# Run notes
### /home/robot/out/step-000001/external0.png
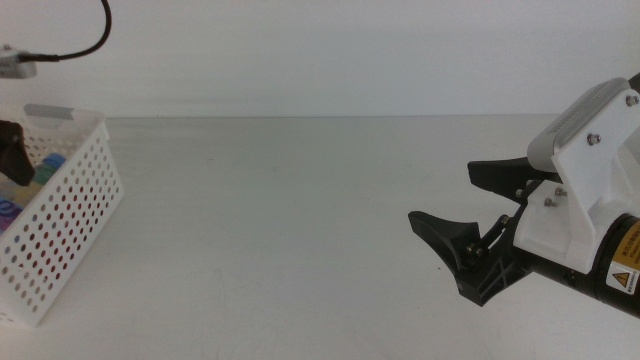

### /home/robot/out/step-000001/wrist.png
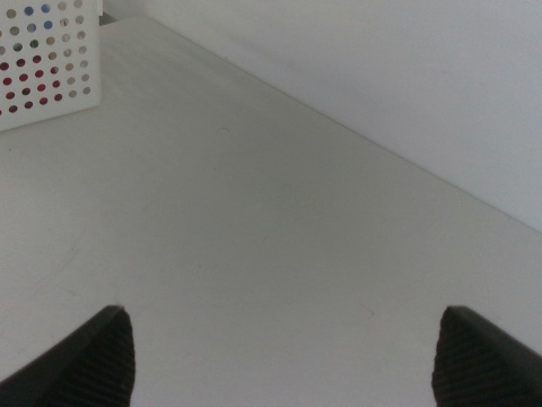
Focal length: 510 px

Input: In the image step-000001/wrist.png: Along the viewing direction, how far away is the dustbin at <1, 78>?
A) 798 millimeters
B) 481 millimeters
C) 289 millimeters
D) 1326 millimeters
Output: B
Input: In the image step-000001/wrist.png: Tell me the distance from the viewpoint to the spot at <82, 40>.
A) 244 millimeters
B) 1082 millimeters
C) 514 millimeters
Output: C
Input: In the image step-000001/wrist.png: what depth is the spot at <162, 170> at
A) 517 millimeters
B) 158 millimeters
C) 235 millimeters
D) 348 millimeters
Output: A
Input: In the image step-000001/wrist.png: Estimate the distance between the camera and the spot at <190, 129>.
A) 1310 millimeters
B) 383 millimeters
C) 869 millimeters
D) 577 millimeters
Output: D
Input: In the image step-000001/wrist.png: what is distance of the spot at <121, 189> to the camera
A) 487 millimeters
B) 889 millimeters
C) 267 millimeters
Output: A
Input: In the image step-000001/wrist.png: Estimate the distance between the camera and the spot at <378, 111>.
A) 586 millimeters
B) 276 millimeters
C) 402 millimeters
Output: A
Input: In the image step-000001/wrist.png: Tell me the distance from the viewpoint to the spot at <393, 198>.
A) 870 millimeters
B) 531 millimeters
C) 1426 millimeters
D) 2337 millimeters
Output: B
